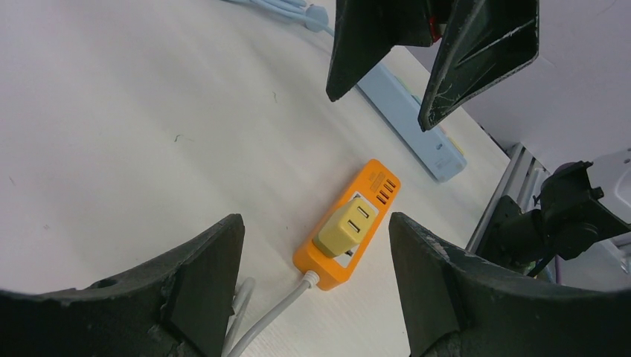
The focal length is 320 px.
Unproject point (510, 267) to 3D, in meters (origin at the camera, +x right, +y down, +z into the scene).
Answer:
(0.255, 0.118, 0.427)

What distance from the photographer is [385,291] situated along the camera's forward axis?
334 millimetres

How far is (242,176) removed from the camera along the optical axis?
32.1 cm

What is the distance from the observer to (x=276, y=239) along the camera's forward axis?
305 millimetres

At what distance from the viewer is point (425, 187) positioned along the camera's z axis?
1.480ft

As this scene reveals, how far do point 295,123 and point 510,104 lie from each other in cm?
50.2

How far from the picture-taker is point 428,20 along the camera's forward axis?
0.231 m

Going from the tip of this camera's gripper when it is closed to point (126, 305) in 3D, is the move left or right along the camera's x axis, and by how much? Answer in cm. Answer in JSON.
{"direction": "left", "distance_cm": 3.4}

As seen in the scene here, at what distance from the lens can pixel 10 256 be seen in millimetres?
210

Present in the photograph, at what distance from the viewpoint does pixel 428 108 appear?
6.97 inches

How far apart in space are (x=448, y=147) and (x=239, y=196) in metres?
0.291

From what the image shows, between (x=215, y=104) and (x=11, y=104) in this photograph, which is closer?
(x=11, y=104)

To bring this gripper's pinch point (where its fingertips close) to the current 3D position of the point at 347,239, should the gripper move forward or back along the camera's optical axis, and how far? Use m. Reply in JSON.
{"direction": "forward", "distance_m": 0.108}

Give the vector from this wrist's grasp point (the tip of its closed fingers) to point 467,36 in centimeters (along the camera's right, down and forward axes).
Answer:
(8.0, -9.5, 2.0)

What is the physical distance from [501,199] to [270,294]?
1.370 ft

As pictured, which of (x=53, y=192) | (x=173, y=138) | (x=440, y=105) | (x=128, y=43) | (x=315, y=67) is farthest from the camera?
(x=315, y=67)

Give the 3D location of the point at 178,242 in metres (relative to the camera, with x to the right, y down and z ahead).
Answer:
(-0.117, 0.052, 0.262)

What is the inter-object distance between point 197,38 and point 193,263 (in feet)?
1.217

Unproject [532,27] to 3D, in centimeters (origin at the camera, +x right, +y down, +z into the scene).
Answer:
(11.6, -8.4, 17.4)

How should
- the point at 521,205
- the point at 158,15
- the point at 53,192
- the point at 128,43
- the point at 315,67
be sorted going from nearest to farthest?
the point at 53,192, the point at 128,43, the point at 158,15, the point at 315,67, the point at 521,205

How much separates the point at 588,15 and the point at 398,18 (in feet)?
1.614

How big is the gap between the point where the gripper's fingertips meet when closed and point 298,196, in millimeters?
193

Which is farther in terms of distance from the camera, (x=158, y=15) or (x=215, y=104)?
(x=158, y=15)

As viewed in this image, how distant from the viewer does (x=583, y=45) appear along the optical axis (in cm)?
54.5

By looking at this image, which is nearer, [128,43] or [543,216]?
[128,43]

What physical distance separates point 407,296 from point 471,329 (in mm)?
50

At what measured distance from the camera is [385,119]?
1.592 feet
